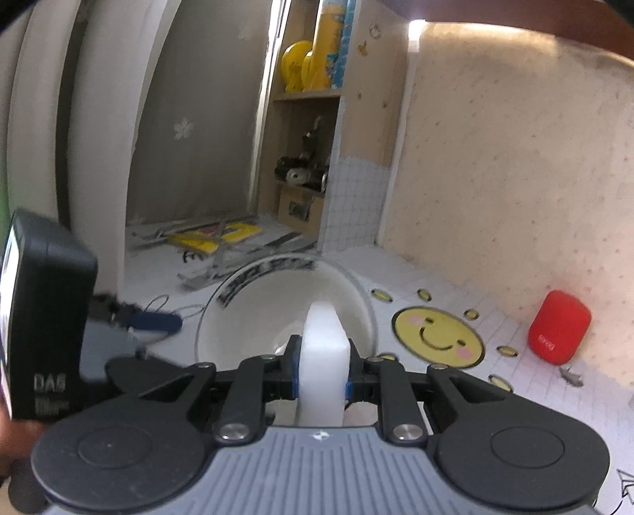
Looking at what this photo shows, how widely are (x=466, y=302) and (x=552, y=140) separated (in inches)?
10.62

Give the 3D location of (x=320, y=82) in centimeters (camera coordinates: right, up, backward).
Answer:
(0.1, 31.7, -40.9)

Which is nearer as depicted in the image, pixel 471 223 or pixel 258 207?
pixel 471 223

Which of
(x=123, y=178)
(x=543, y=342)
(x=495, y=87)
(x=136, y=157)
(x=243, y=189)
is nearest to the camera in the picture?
(x=123, y=178)

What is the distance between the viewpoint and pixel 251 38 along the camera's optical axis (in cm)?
40.1

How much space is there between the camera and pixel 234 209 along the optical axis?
58.8 cm

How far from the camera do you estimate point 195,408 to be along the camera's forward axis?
66 mm

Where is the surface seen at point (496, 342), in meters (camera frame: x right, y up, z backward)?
(0.217, -0.083, -0.308)

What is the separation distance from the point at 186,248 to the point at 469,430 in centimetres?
42.8

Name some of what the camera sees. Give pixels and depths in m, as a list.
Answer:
- bowl (277,301): 0.176 m
- white sponge block (323,357): 0.090 m
- red cylinder (559,327): 0.261 m
- yellow smiley sticker (438,335): 0.307 m

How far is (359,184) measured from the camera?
45.8cm

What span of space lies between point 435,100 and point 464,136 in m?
0.081

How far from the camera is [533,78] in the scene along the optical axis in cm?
25.5

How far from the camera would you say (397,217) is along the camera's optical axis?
50.4 centimetres

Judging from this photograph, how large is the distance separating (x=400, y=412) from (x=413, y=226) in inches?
18.04

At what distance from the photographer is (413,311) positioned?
34.9 centimetres

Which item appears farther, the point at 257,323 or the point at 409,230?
the point at 409,230

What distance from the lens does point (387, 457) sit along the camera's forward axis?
48mm
